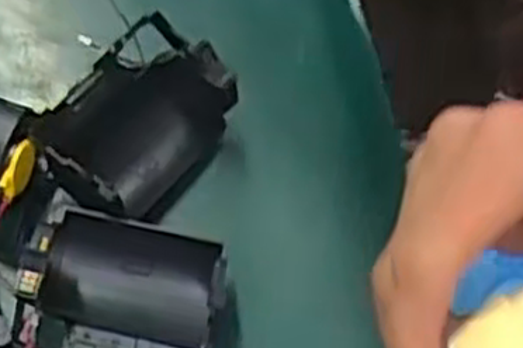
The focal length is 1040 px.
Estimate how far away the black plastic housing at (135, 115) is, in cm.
40.2
